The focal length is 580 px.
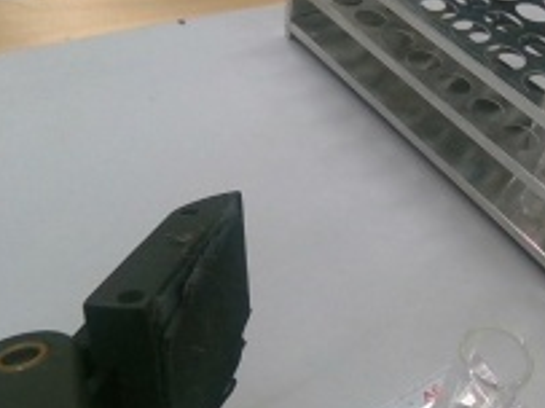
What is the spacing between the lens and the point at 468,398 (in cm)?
11.1

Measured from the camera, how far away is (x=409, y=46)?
303mm

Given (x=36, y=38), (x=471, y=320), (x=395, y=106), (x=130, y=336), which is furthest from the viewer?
(x=36, y=38)

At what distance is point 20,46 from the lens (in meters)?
0.40

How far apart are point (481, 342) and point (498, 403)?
0.041 feet

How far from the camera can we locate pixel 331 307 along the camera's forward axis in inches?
9.59

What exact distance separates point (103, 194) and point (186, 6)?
0.708 ft

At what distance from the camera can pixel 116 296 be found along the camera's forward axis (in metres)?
0.07

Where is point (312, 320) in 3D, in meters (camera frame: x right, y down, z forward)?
(0.017, 0.048, 0.239)

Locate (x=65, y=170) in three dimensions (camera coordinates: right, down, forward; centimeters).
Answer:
(-9.4, -1.5, 29.5)

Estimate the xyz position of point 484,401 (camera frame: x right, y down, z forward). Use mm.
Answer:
(42, 39, 108)

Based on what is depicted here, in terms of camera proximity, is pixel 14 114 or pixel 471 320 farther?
pixel 14 114

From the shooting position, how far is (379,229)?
10.83 inches

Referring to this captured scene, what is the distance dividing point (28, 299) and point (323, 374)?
0.386 feet

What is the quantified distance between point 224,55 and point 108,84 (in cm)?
7.1

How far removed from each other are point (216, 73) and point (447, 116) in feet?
0.48

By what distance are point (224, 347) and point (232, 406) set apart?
0.451 ft

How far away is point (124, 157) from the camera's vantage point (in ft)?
1.00

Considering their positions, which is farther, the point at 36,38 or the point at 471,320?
the point at 36,38

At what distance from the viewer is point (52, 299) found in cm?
24.5

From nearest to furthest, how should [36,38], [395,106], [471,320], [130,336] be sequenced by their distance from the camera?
[130,336], [471,320], [395,106], [36,38]

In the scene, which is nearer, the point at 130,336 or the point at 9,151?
the point at 130,336

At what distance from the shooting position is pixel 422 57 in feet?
0.97
